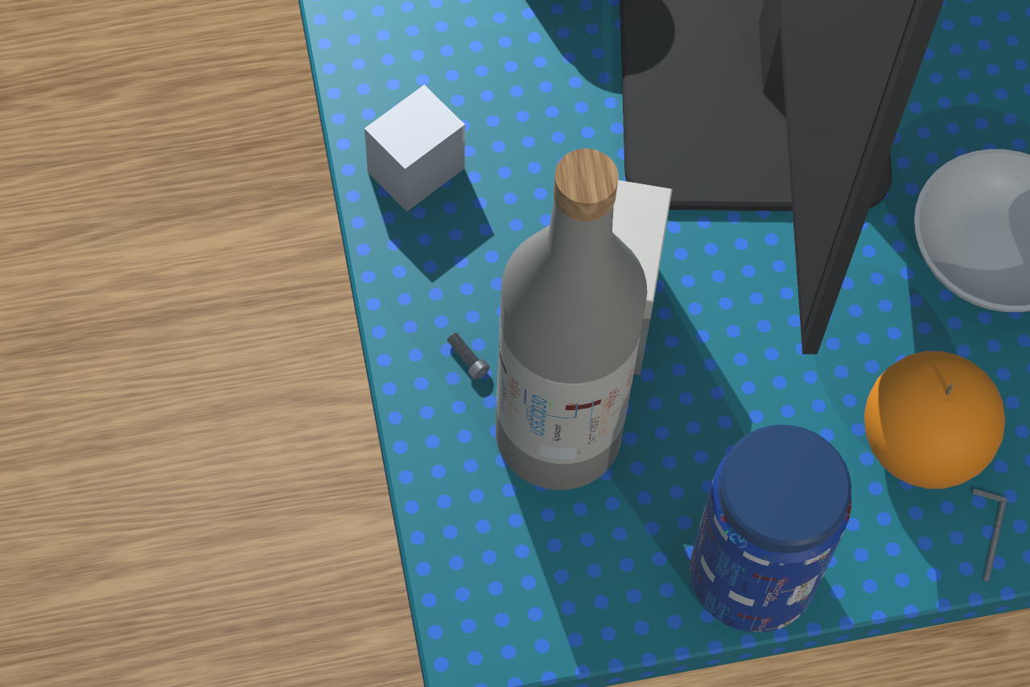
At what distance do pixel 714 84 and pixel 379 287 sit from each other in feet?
0.847

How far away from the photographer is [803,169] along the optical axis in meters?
1.125

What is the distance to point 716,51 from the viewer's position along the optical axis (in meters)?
1.366

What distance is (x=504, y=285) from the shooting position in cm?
108.5

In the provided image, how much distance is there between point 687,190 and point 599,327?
27.9 cm

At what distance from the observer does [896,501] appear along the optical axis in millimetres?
1241

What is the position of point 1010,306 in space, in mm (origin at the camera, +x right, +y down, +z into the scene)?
(300, -23, 1266)

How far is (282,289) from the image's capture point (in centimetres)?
222.2

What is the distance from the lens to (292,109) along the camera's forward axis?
2320 millimetres

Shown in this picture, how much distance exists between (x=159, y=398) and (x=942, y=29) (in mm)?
1045

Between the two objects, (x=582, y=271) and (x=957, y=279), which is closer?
(x=582, y=271)

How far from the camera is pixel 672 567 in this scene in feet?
4.002

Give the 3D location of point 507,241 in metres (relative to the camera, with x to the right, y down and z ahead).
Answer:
(-0.005, -0.064, 1.312)

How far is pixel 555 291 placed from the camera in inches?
41.28

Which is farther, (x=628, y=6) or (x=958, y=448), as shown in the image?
(x=628, y=6)

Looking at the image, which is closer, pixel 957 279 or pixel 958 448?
pixel 958 448

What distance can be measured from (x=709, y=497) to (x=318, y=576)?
1.017m
